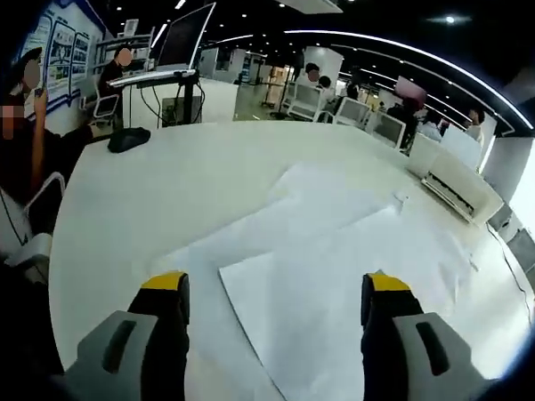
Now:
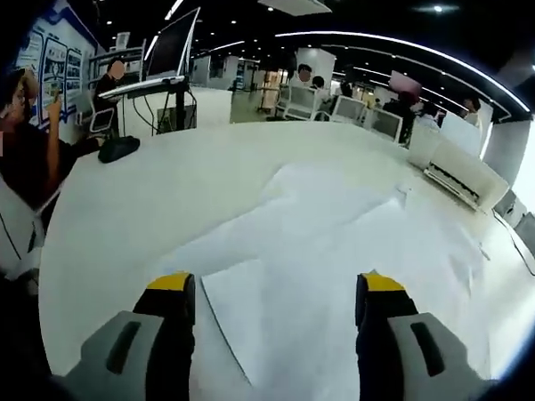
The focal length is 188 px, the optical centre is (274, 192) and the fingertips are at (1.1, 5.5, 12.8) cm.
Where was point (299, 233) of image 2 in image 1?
[303, 233]
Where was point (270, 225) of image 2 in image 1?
[276, 224]
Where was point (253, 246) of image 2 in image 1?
[260, 244]
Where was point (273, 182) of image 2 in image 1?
[280, 183]
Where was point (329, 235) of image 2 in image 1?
[331, 237]
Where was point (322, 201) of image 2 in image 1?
[325, 204]
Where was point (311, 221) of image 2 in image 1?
[314, 223]
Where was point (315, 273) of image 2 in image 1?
[318, 272]
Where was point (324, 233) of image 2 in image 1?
[326, 235]
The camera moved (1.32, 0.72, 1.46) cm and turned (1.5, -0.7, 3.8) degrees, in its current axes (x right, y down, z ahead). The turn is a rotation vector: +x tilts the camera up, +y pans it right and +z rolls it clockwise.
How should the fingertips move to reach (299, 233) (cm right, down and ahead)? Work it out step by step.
Match in image 1: (303, 233)
Lens distortion: small
Corrected for the turn = (303, 233) rotated by (-1.5, 0.7, -3.8) degrees = (308, 236)
Disparity in x = 308 - 299 = 9 px, too small to triangulate
Estimated depth: about 18.9 cm
Right of the camera = (x - centre x) * depth / focal length = (299 - 274) * 18.9 / 188 = 2.5 cm
Down from the camera = (y - centre y) * depth / focal length = (233 - 192) * 18.9 / 188 = 4.1 cm
From the fingertips = (right, down, depth) - fingertips = (2.5, 4.1, 18.9) - (1.1, 5.5, 12.8) = (1.4, -1.4, 6.1) cm
Between the fingers? no
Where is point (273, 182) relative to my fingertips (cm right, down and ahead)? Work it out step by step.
Match in image 1: (280, 183)
Lens distortion: small
Corrected for the turn = (280, 183) rotated by (-1.5, 0.7, -3.8) degrees = (282, 187)
Disparity in x = 282 - 273 = 9 px, too small to triangulate
Estimated depth: about 26.9 cm
Right of the camera = (x - centre x) * depth / focal length = (273 - 274) * 26.9 / 188 = -0.1 cm
Down from the camera = (y - centre y) * depth / focal length = (182 - 192) * 26.9 / 188 = -1.4 cm
From the fingertips = (right, down, depth) - fingertips = (-0.1, -1.4, 26.9) - (1.1, 5.5, 12.8) = (-1.2, -6.9, 14.1) cm
Between the fingers? no
